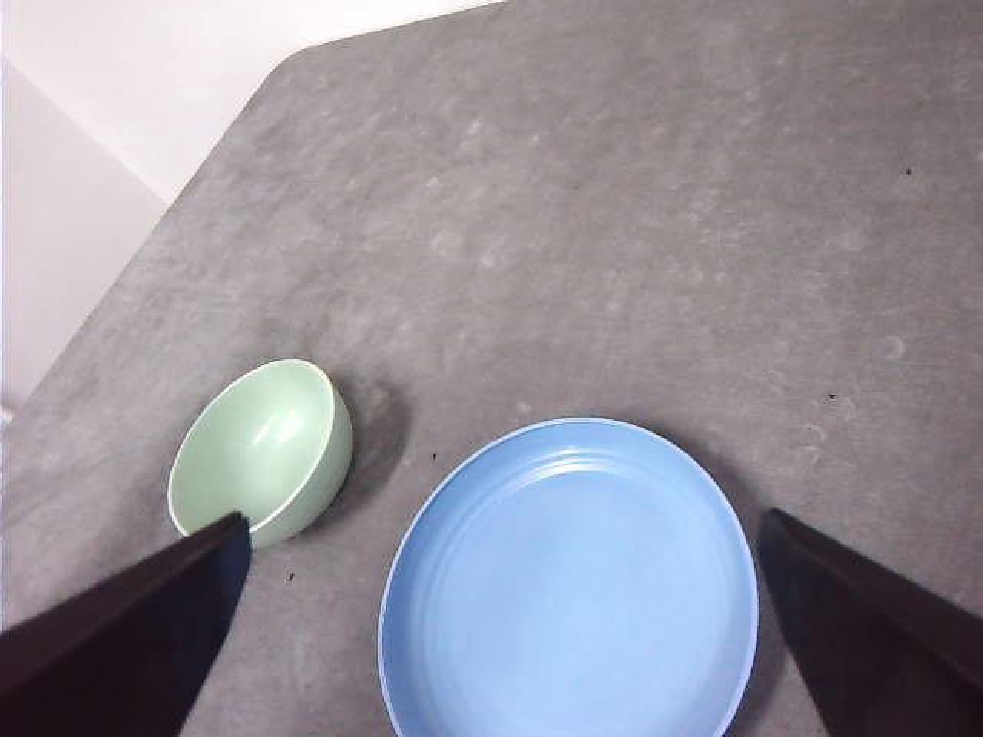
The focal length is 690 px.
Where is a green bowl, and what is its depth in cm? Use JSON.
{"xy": [264, 453], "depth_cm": 52.8}
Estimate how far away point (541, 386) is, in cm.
44.7
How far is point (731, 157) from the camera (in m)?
0.48
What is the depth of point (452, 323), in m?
0.52
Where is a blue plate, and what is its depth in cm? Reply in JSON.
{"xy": [572, 594], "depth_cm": 36.0}
